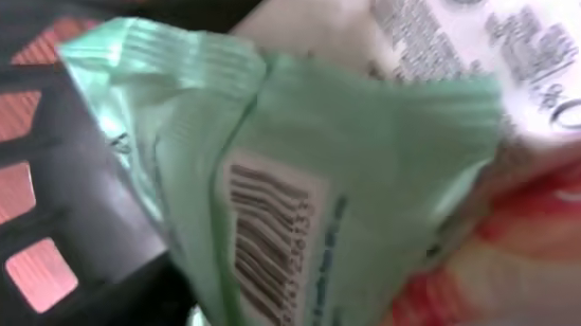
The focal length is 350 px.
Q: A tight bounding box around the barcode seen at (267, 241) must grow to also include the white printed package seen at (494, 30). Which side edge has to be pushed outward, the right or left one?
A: right
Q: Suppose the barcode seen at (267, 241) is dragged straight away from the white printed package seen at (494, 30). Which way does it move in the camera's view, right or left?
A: left
